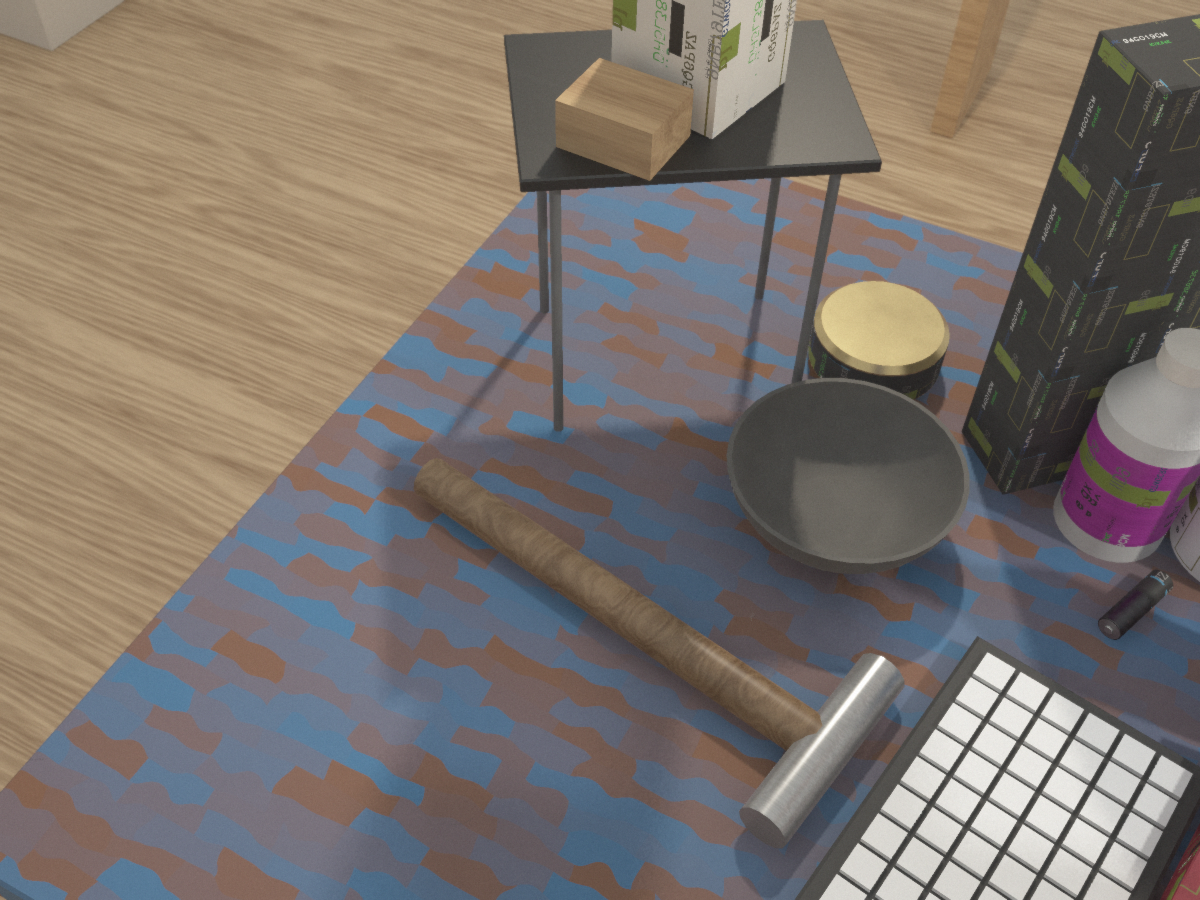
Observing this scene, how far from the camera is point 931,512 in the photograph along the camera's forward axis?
2.396 feet

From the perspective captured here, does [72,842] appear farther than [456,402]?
No

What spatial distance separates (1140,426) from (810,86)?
24.8 cm

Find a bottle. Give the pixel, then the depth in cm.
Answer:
(1136, 456), 67.1 cm

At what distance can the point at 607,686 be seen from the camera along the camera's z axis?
26.58 inches

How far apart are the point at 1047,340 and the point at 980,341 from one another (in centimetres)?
16.8

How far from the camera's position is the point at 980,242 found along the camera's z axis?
914 millimetres

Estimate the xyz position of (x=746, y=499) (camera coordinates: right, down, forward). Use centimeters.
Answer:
(8.3, 2.8, 72.8)

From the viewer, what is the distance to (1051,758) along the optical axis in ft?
2.08

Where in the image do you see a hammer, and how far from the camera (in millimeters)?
(690, 657), 660 millimeters

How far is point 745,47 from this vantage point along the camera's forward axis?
0.64 m

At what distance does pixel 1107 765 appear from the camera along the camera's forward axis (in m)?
0.63

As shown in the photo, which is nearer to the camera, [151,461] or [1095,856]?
[1095,856]

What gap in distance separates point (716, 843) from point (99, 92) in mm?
1830

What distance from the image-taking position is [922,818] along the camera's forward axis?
61.5 cm

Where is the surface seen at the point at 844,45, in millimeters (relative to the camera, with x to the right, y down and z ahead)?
(413, -684, 2169)

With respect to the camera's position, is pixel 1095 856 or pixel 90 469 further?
pixel 90 469

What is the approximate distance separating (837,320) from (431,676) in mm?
339

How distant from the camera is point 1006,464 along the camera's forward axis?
0.75 m
